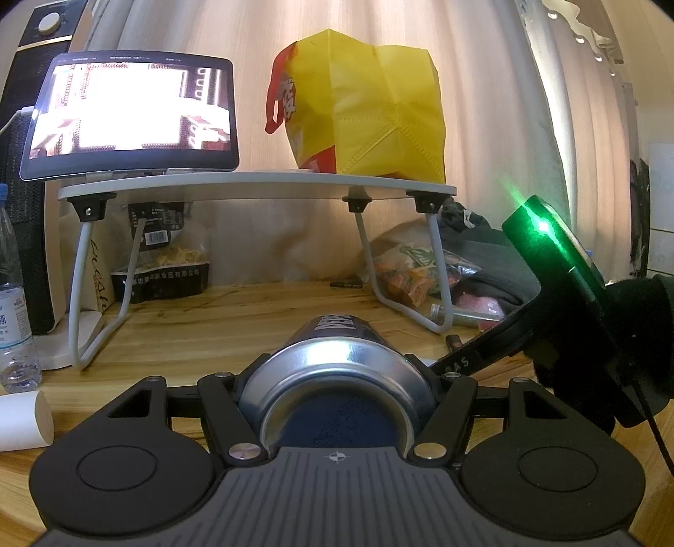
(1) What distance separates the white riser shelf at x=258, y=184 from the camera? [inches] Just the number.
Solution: 11.6
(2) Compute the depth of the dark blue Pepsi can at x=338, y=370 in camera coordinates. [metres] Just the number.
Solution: 0.088
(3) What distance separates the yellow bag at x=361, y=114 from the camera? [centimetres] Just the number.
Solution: 33.7
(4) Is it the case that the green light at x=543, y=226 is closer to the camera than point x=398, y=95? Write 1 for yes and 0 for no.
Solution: 1
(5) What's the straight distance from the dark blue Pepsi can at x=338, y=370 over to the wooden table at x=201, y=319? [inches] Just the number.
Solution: 18.3
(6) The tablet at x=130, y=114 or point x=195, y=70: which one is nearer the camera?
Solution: tablet at x=130, y=114
